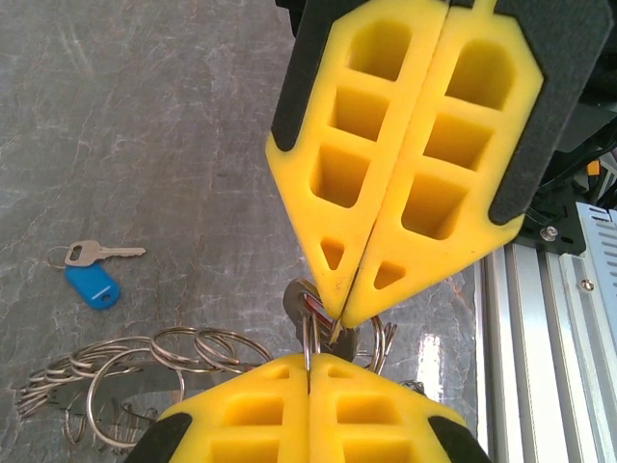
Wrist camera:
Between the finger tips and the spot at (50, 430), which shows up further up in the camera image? the finger tips
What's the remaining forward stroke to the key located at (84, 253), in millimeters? 170 millimeters
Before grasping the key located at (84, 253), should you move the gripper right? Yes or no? no
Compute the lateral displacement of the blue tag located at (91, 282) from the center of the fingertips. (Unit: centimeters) left: 15.1 centimeters
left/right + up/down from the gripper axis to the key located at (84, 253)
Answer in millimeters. left: 164 millimeters / down: 62 millimeters
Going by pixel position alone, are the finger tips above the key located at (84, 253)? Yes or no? no
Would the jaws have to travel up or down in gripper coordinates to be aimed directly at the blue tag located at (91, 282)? down
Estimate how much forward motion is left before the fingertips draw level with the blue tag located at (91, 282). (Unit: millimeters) 149 millimeters
